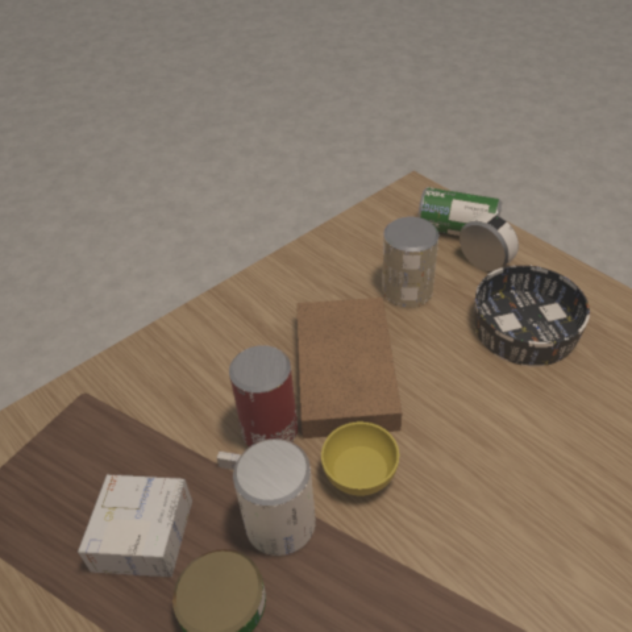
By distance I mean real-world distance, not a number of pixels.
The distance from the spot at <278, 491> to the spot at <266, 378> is 12.9 cm.
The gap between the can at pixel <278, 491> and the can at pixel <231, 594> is 1.9 cm.
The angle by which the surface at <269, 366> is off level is 0°.
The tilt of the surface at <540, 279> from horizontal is 86°.
